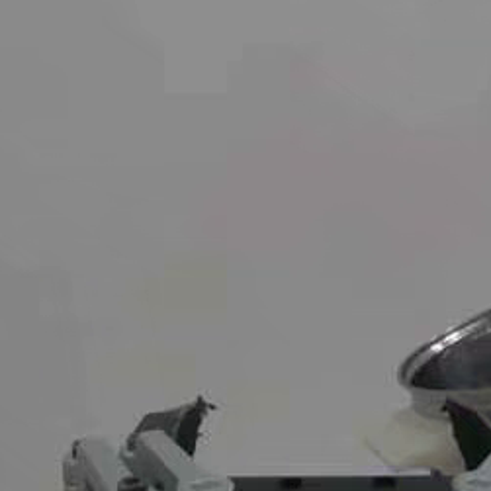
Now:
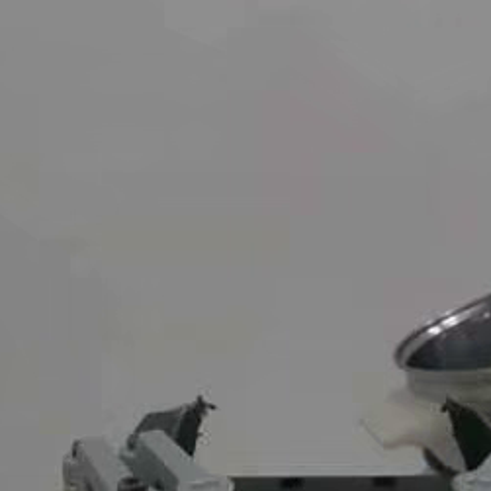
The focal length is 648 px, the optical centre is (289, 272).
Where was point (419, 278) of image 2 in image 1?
[417, 294]
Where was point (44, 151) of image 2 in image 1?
[37, 176]
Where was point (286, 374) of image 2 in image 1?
[286, 394]
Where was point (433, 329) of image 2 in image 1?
[436, 346]
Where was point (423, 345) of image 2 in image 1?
[426, 362]
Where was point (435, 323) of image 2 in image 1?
[437, 340]
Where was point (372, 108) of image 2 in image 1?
[366, 125]
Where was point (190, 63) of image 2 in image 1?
[183, 85]
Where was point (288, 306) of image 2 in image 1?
[287, 325]
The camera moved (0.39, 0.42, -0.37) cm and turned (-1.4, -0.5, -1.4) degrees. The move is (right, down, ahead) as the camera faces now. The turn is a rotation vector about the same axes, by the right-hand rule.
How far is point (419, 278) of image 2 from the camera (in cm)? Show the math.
In image 1: (417, 294)
Lens distortion: small
Without the rotation = (417, 294) rotated by (1.4, 0.5, 1.4) degrees = (422, 281)
Shift in x = 422 - 419 = 3 px, too small to triangulate
Estimated depth ≈ 75.9 cm
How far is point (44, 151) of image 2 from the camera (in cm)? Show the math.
In image 1: (37, 176)
Lens distortion: small
Without the rotation = (37, 176) rotated by (1.4, 0.5, 1.4) degrees = (45, 154)
Shift in y = 154 - 151 = 3 px, too small to triangulate
Estimated depth ≈ 67.1 cm
